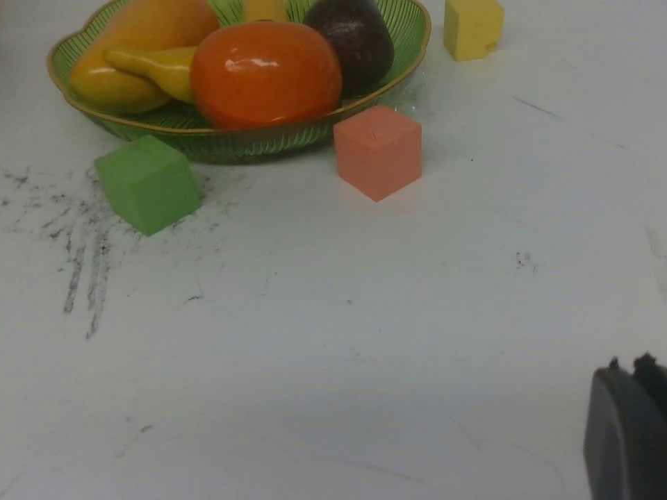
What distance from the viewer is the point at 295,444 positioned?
24.5 cm

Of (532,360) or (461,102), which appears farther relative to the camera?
(461,102)

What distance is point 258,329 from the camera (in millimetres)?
291

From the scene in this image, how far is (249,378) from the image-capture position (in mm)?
271

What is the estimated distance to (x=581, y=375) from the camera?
0.26 metres

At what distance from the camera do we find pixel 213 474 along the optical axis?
0.24m

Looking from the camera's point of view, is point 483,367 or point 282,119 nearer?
point 483,367

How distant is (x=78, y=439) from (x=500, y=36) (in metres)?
0.39

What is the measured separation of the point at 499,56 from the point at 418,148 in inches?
6.76

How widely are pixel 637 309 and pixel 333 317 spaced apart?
0.457 ft

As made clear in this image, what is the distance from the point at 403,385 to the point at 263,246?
0.376ft

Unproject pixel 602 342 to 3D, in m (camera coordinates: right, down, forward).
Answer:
(0.117, 0.041, 0.267)

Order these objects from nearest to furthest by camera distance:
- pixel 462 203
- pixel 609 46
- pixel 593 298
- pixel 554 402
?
pixel 554 402
pixel 593 298
pixel 462 203
pixel 609 46

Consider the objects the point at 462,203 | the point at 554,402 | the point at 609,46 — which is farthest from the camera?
the point at 609,46

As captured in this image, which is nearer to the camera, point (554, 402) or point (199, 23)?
point (554, 402)

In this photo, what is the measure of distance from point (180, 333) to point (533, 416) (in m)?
0.16

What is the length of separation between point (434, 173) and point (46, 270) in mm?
215

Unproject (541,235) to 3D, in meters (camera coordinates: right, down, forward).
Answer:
(0.108, -0.007, 0.321)

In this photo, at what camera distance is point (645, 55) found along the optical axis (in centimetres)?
45.9

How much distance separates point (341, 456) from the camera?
0.24 metres

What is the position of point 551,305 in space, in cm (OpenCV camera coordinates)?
(10.1, 2.6, 28.6)

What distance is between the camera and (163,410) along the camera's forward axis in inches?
10.34

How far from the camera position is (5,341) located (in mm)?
299
